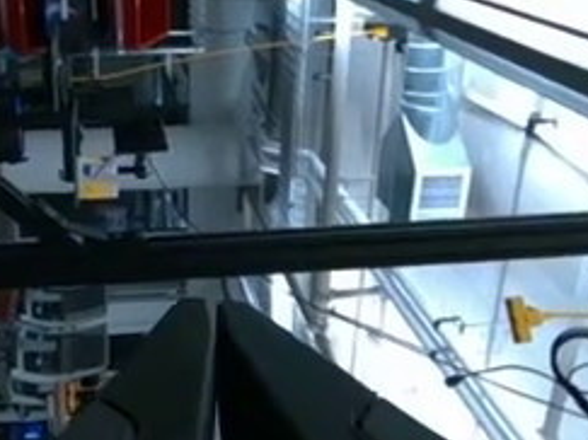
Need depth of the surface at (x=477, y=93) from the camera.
3.787 m
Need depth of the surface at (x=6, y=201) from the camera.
0.667 m
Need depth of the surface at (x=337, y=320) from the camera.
4.619 m
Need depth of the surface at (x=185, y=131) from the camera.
4.647 m
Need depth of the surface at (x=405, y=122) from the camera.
3.856 m
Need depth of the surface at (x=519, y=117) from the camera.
3.544 m
